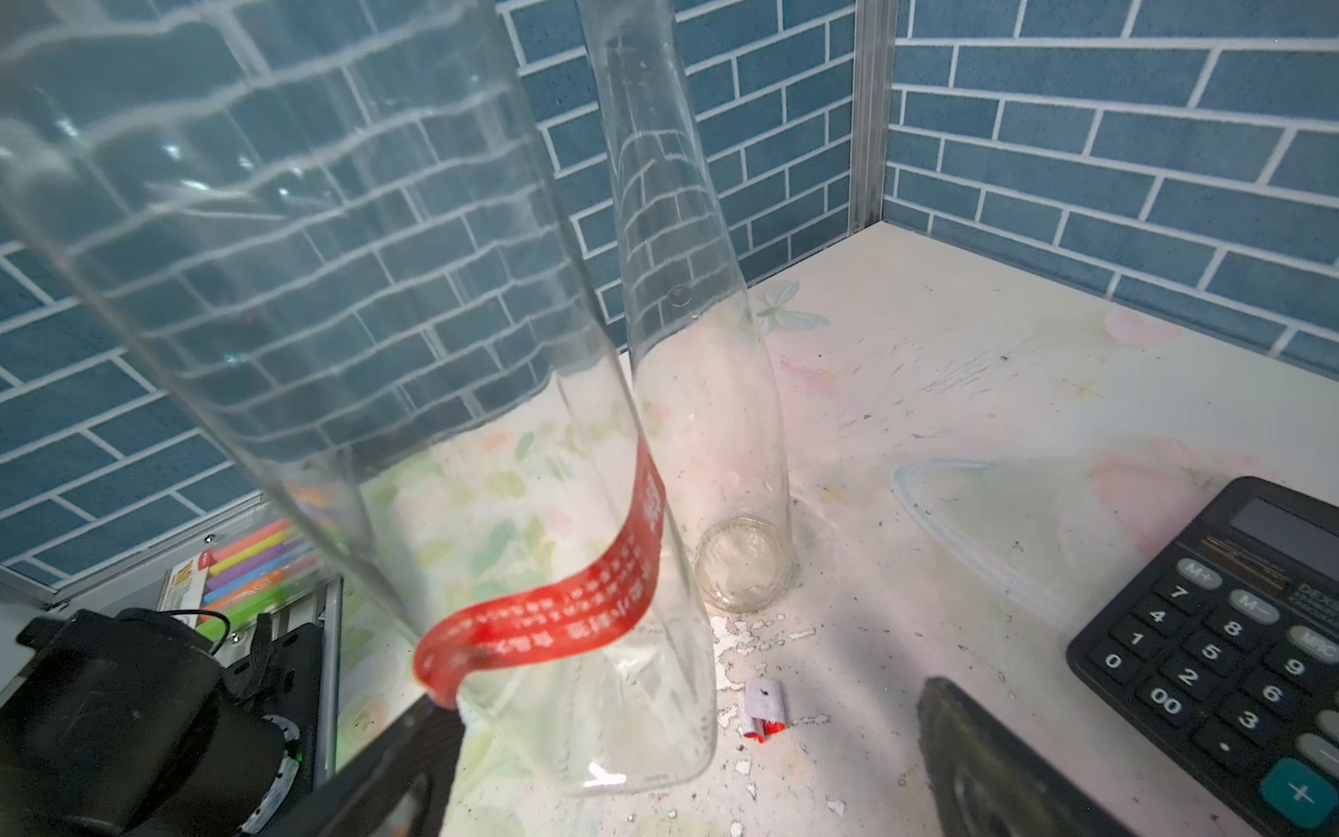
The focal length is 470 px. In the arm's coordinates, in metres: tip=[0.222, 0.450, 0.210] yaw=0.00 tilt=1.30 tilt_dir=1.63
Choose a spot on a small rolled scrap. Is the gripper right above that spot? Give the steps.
Small rolled scrap: at (766, 707)
Where the gripper would land: below the image
Error right in the image ≈ 0.011 m
Error up in the image ≈ 0.065 m
Image right, in the arm's axes = (cos(yaw), sin(yaw)) = (cos(0.00), sin(0.00)) = (1.000, 0.000)
Image up, in the arm's axes = (-sin(yaw), cos(yaw)) = (0.000, 1.000)
Move = error right × image right + error up × image up = 0.011 × (1.000, 0.000) + 0.065 × (0.000, 1.000) = (0.011, 0.065) m
Goal = tip + move = (0.222, 0.450) + (0.011, 0.065) = (0.233, 0.515) m
Distance to move = √(0.011² + 0.065²) = 0.066 m
Lined up (within 0.02 m)? 0.066 ≥ 0.02, so no
